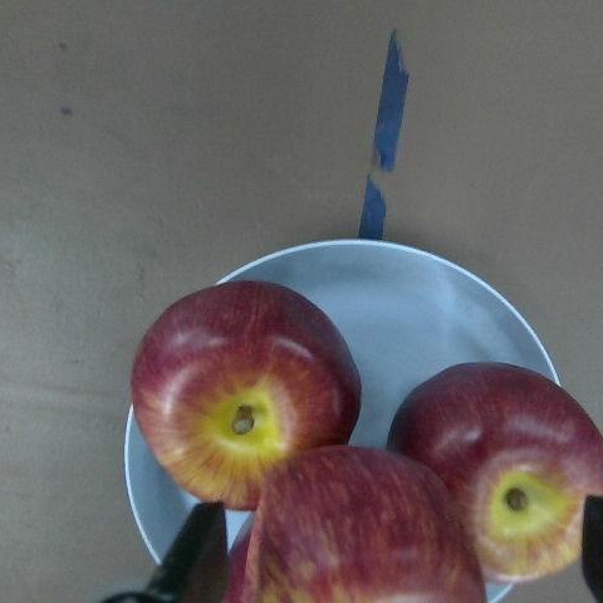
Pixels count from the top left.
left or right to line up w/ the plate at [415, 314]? right
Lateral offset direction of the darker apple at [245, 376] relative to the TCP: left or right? left
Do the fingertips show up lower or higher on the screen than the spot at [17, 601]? higher
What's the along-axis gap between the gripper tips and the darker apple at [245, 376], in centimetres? roughly 2.2 cm
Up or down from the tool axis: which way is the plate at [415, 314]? up
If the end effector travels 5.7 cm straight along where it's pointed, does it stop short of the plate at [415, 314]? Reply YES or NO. YES
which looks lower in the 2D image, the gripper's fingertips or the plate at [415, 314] the gripper's fingertips
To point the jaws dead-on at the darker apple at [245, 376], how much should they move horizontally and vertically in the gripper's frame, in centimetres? left by 4.7 cm and up by 3.3 cm
